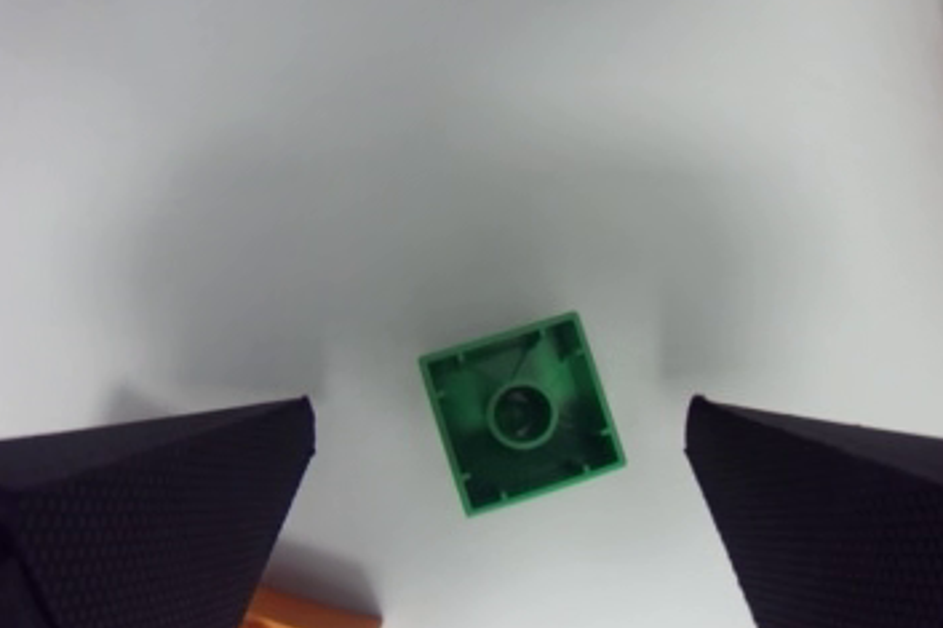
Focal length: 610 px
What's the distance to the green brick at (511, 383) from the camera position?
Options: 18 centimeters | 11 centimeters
11 centimeters
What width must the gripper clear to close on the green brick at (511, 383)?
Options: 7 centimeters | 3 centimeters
3 centimeters
